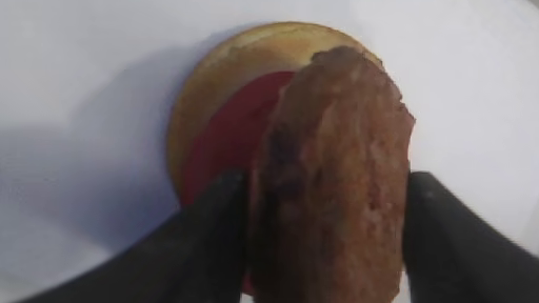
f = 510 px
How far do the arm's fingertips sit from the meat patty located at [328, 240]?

20 millimetres.

